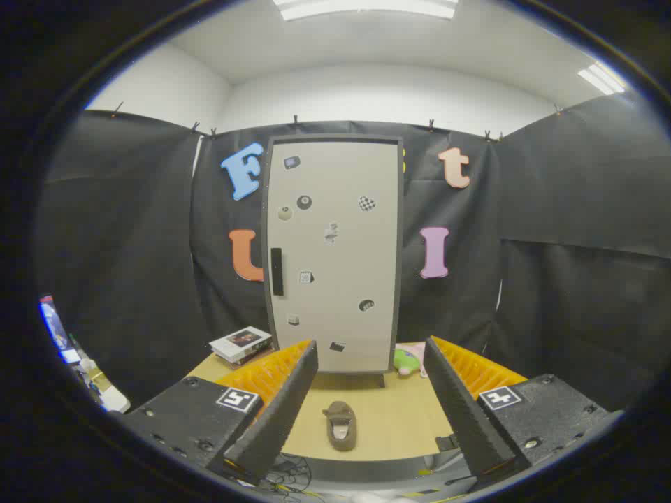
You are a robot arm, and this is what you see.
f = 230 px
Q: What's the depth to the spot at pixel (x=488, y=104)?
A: 84.8 centimetres
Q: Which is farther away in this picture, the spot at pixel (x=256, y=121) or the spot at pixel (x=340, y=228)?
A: The spot at pixel (x=256, y=121)
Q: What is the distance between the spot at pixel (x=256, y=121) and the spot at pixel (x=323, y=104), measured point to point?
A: 39.0 centimetres
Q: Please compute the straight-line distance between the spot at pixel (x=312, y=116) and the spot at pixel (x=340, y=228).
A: 97.4 centimetres
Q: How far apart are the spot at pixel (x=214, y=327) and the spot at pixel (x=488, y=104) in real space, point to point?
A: 223.2 centimetres
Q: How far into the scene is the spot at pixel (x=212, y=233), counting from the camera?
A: 95.8 centimetres
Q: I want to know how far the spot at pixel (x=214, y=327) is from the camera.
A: 102.8 centimetres
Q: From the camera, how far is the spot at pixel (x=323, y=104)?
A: 96.2 centimetres
